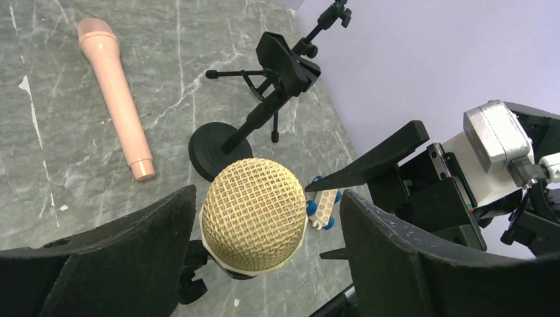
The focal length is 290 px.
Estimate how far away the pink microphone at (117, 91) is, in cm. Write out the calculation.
Real span ≈ 23.3 cm
Edges: (88, 18), (152, 175)
Apparent span = √((152 − 88)² + (175 − 18)²) = 170 px
Depth = focal length × real span / apparent span = 290 × 23.3 / 170 = 39.7 cm
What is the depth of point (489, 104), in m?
0.193
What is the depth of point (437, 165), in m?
0.243
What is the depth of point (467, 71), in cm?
55.1
